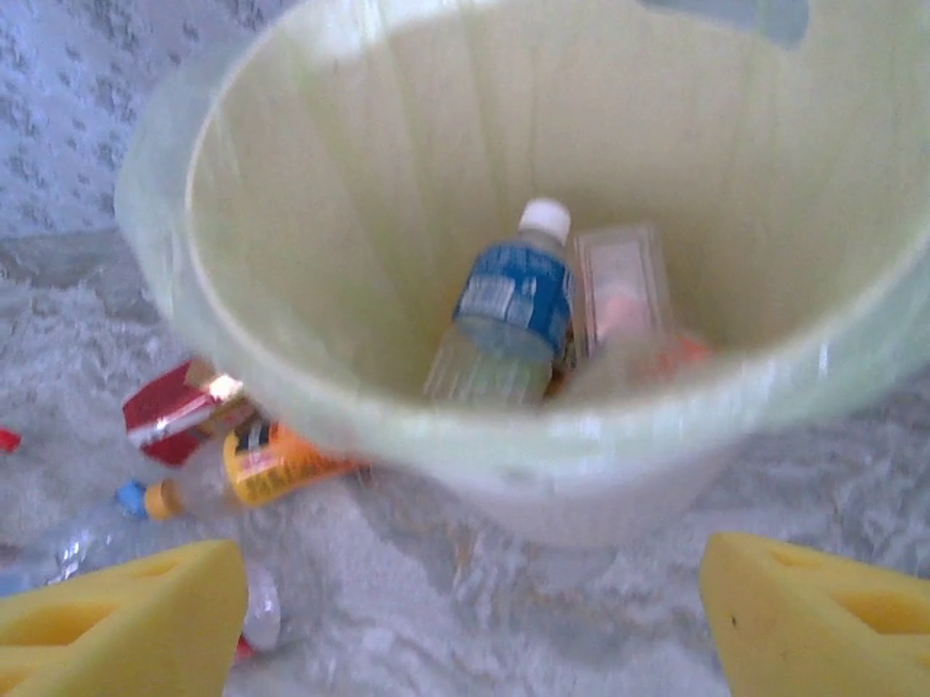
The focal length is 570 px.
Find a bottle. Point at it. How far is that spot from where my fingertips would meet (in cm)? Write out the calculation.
Where the fingertips would meet: pixel (473, 563), depth: about 9.3 cm
Bottle: pixel (502, 344), depth: about 31.0 cm
Ahead = object depth - fingertip depth = 31.0 - 9.3 = 21.7 cm
Right of the fingertips: about 1.8 cm
Down from the fingertips: about -3.8 cm
Distance = sqrt(ahead^2 + right^2 + down^2) = sqrt(21.7^2 + 1.8^2 + (-3.8)^2) = 22.1 cm
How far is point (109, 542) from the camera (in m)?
0.477
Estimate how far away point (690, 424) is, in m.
0.135
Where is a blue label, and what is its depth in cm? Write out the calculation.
Position in the image: (518, 286)
Edges: (470, 275), (570, 311)
Span in pixels = sqrt((570 - 470)^2 + (311 - 275)^2) = 106 px
Actual span: about 5.9 cm
Depth = focal length * actual span / span in pixels = 570 * 5.9 / 106 = 31.7 cm
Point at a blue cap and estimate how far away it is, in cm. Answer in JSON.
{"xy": [131, 494], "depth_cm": 45.0}
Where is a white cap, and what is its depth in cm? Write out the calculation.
Position in the image: (547, 217)
Edges: (525, 210), (570, 226)
Span in pixels = sqrt((570 - 525)^2 + (226 - 210)^2) = 48 px
Actual span: about 2.9 cm
Depth = focal length * actual span / span in pixels = 570 * 2.9 / 48 = 34.4 cm
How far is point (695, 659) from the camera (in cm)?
35.4
